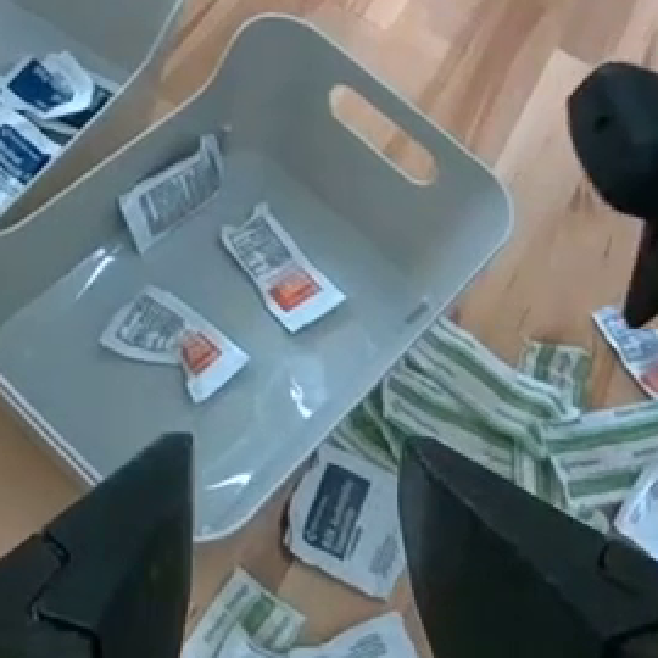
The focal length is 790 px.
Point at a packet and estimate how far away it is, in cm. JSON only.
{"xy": [300, 293], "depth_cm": 36.0}
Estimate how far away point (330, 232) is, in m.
0.377
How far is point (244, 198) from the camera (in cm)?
37.7
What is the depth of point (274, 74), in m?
0.344
